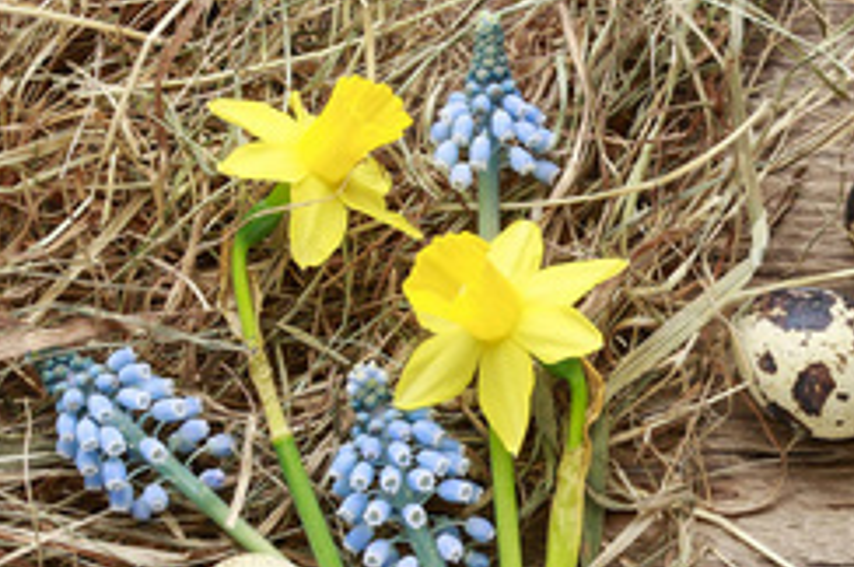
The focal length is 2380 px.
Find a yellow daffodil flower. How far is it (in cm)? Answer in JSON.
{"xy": [495, 320], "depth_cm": 42.5}
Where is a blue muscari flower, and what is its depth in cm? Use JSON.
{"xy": [407, 509], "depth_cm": 43.3}
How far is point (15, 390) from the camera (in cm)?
45.4
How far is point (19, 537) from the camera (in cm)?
43.8
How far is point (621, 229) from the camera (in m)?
0.466
